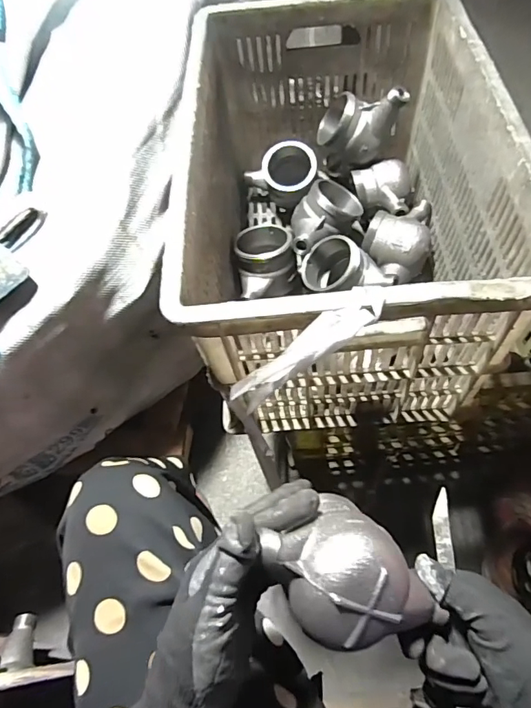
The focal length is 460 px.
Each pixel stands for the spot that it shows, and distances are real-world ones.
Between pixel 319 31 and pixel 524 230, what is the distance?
0.408 meters

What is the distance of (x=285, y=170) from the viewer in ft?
2.273

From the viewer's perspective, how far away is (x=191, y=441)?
2.870 ft

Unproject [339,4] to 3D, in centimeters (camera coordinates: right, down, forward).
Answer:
(9.5, -44.5, 57.2)

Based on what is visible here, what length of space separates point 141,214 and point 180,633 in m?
0.441

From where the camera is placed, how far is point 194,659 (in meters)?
0.266

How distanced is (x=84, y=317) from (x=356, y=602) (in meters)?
0.414

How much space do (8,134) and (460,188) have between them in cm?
55.8

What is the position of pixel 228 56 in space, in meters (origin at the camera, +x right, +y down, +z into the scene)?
(-0.049, -0.400, 0.613)

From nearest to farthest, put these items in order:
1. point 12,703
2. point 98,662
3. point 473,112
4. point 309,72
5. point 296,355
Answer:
1. point 296,355
2. point 98,662
3. point 12,703
4. point 473,112
5. point 309,72

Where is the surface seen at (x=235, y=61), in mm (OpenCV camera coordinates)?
(-40, -398, 620)

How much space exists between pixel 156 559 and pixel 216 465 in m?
0.492

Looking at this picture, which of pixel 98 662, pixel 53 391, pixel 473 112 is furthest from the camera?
pixel 53 391

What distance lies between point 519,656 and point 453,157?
0.512 meters

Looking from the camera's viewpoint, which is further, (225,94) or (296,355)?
(225,94)

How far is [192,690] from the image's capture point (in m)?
0.268

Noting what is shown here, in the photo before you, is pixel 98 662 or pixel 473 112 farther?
pixel 473 112

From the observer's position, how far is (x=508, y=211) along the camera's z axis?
1.389 ft

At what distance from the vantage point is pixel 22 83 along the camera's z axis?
56.4 cm

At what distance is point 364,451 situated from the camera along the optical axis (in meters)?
0.841

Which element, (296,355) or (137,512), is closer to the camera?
(296,355)

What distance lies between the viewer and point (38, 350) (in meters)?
0.515

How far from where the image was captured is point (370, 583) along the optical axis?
0.947ft
